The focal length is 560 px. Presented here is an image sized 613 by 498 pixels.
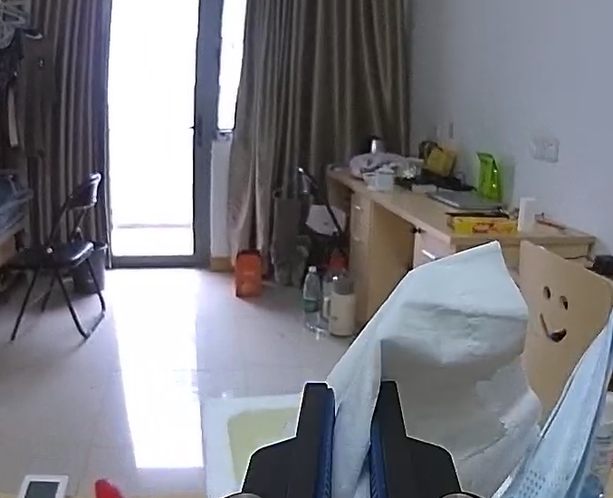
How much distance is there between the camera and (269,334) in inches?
109.75

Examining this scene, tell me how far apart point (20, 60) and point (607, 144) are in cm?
267.5

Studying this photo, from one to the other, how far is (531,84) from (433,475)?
241.6cm

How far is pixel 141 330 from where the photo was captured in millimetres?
2729

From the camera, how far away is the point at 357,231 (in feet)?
9.41

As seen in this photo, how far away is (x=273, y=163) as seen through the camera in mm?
3531

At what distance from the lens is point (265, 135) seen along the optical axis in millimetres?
3495

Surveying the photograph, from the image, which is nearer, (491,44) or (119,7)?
(491,44)

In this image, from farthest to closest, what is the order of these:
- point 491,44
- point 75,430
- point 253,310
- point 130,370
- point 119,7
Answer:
point 119,7, point 253,310, point 491,44, point 130,370, point 75,430

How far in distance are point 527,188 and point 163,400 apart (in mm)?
1742

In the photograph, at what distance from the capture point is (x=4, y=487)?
1.45 meters

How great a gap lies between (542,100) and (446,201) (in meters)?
0.61

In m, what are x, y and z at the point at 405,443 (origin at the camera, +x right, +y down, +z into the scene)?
(0.018, 0.035, 0.096)

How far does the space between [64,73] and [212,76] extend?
3.254 feet

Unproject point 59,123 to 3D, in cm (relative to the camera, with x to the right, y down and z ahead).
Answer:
(-159.1, -79.9, 326.9)

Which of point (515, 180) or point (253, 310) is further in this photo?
point (253, 310)

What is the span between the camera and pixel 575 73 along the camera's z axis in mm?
1870

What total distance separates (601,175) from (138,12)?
120.01 inches

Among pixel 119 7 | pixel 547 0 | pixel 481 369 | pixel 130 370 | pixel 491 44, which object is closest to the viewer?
pixel 481 369

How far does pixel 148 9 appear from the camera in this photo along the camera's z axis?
11.221 ft

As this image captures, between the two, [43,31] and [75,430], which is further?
[43,31]

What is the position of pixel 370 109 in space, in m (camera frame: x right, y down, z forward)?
(0.420, -0.930, 3.617)

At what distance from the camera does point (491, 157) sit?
245.0 centimetres
